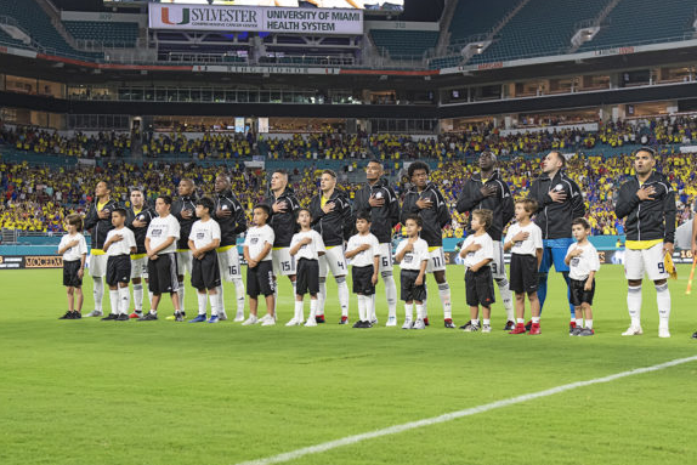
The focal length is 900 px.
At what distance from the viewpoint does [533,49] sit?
6127cm

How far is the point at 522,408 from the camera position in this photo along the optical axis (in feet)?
22.1

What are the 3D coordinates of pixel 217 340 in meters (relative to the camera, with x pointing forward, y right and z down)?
(11.97, -1.73, 1.43)

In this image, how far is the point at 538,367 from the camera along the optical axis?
8964 millimetres

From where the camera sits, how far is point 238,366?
9.36m

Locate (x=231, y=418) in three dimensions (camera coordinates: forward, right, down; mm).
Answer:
(6475, -838, 1328)

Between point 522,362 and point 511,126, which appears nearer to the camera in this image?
point 522,362

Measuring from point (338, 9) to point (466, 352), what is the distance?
184 feet

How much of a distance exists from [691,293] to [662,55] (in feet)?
134

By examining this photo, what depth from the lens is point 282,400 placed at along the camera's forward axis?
7204 millimetres

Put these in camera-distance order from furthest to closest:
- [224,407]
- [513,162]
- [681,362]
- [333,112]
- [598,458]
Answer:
[333,112] > [513,162] > [681,362] > [224,407] > [598,458]

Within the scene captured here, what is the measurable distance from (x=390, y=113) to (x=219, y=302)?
5388 centimetres

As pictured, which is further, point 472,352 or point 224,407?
point 472,352

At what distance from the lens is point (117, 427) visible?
6154 millimetres

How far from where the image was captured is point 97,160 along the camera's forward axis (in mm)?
59432

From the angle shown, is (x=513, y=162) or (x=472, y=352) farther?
(x=513, y=162)

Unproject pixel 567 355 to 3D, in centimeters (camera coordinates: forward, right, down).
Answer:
(992, 241, 135)

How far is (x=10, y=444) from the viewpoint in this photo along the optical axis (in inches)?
222

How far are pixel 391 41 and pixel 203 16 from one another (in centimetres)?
1461

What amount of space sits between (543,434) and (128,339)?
7560 millimetres

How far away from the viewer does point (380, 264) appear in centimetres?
1433

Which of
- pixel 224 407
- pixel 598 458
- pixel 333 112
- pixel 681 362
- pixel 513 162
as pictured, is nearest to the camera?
pixel 598 458

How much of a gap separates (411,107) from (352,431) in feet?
206
